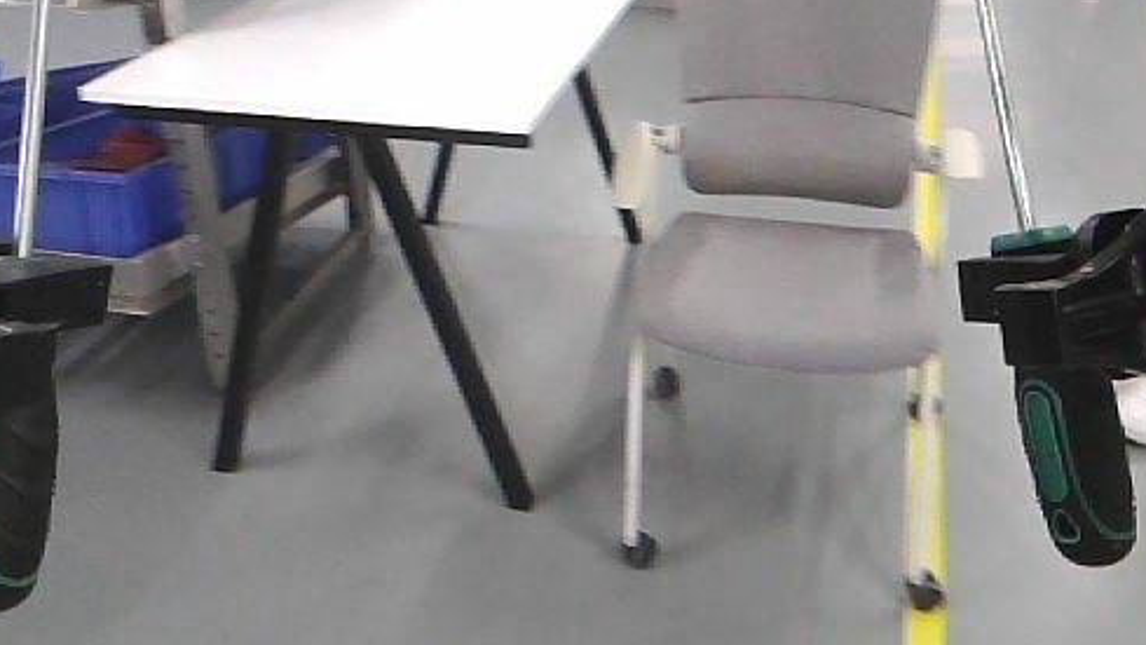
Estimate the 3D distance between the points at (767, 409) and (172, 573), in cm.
110.5
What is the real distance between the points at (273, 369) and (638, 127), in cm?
100.9
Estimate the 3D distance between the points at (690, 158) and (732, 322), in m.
0.433
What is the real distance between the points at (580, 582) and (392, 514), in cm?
36.9
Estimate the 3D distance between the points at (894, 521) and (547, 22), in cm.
104.7
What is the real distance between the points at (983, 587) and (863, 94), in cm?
84.3
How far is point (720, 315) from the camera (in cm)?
170.9
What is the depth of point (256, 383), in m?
2.367
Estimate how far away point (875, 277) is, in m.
1.793
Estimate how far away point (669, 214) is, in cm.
199.8
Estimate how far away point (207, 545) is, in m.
1.926
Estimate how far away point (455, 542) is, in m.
1.940
